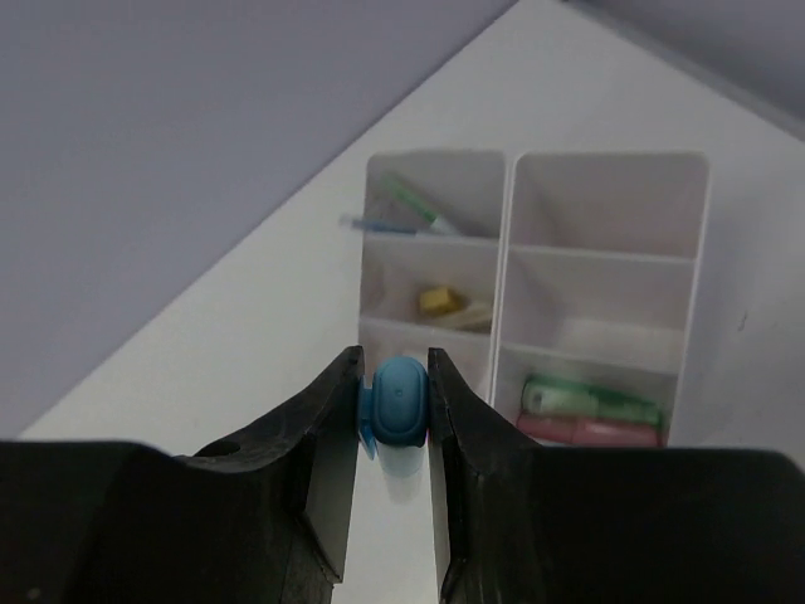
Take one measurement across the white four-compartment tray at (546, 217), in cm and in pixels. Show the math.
True size ~ 13.4 cm
Opposite edges: (531, 373), (536, 154)
Size in the image = sqrt((536 - 531)**2 + (373 - 154)**2) = 219 px
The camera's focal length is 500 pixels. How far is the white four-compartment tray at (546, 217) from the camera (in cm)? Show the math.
Distance from the camera = focal length * true size / size in the image = 500 * 13.4 / 219 = 30.6 cm
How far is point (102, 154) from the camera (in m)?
0.39
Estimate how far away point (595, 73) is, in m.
0.43
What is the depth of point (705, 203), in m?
0.23
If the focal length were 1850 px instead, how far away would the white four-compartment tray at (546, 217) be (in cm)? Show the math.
Distance from the camera = focal length * true size / size in the image = 1850 * 13.4 / 219 = 113.2 cm
